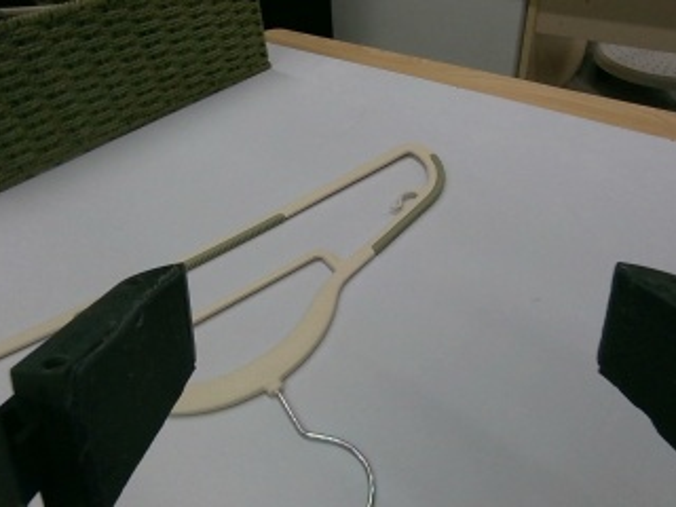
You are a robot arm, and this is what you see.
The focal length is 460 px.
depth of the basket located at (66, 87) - 40.9 cm
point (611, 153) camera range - 35.2 cm
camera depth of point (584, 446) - 19.4 cm
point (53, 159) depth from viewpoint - 42.4 cm
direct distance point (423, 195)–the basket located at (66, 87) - 32.7 cm
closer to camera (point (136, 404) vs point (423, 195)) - point (136, 404)
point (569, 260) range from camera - 27.4 cm
